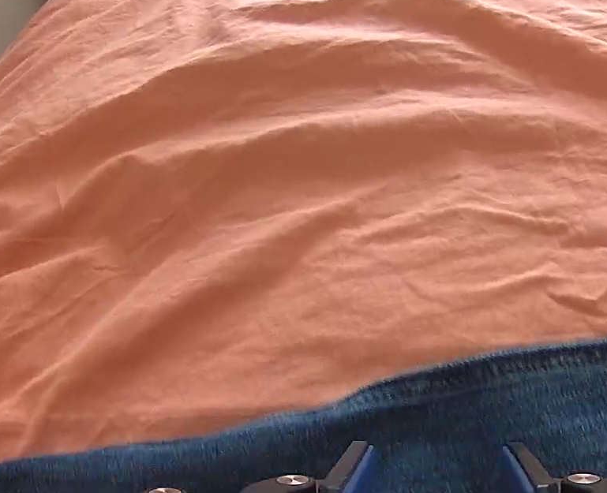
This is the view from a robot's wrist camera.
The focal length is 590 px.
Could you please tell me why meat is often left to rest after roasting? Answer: To help it keep its juices
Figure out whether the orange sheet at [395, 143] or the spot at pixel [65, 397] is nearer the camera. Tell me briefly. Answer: The spot at pixel [65, 397] is closer to the camera.
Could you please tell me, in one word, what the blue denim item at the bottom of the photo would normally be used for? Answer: Clothing
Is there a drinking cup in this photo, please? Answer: No, there isn't.
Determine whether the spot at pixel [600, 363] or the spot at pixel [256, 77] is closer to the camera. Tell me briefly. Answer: That would be the spot at pixel [600, 363].
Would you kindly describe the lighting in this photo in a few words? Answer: Soft light with gentle shadows
